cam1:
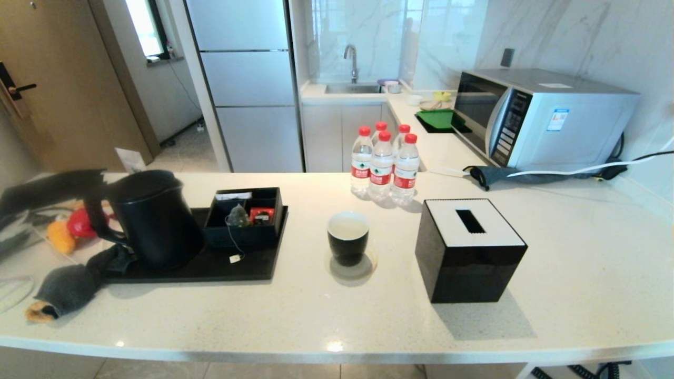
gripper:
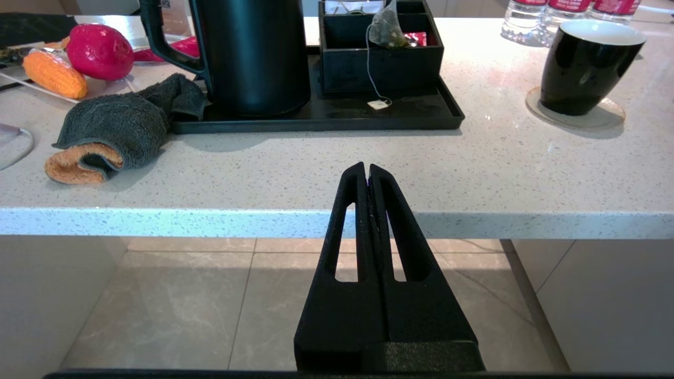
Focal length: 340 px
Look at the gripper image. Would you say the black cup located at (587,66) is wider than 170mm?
No.
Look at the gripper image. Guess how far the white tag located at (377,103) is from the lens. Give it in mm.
460mm.
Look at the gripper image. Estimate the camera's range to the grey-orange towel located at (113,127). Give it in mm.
328mm.
